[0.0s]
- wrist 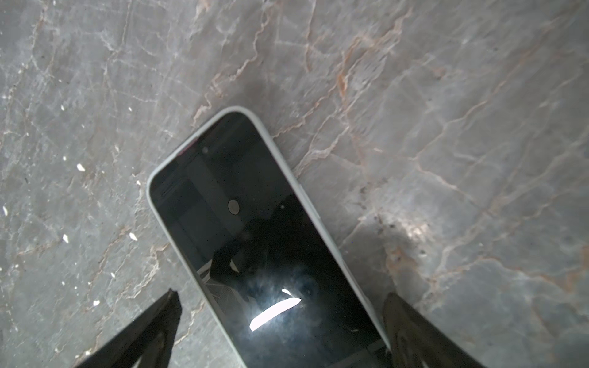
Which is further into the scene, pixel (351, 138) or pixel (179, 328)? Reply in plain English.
Farther: pixel (179, 328)
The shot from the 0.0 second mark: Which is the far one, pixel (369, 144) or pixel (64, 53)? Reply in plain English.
I'd go with pixel (64, 53).
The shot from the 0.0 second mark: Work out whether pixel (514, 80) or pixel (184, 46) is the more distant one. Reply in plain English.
Pixel (184, 46) sits farther back.
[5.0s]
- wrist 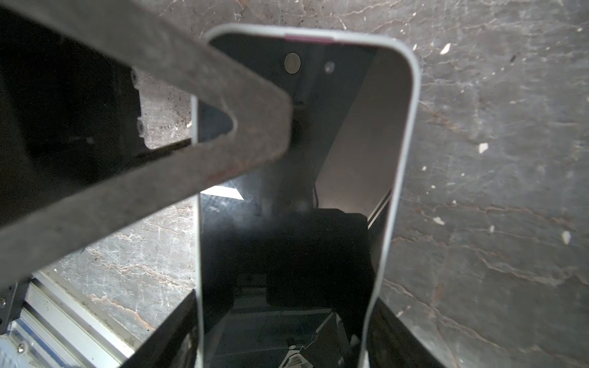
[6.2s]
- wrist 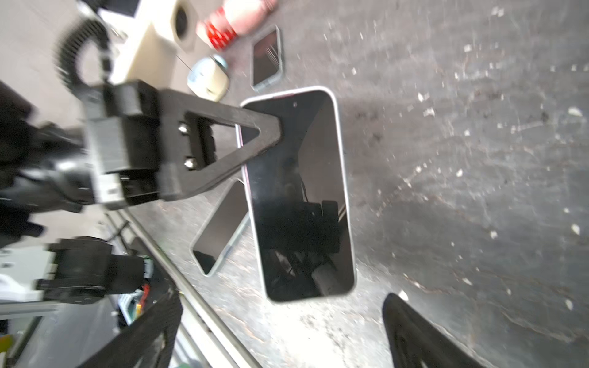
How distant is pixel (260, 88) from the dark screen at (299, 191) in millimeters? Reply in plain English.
The distance is about 341 millimeters.
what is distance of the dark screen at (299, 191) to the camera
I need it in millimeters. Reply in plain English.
153 millimeters.
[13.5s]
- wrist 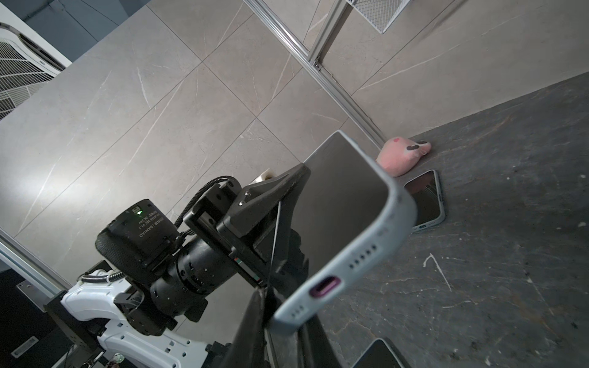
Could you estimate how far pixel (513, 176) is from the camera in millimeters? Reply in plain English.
Looks like 315 millimeters.
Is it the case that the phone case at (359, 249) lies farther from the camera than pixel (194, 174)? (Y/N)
N.
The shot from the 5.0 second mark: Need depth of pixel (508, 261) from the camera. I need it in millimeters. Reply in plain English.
Roughly 118 millimeters.
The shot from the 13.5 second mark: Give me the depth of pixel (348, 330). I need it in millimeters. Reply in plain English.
Depth: 359 millimeters.
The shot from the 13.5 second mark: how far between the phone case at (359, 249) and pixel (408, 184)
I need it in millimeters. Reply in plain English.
Around 504 millimeters.
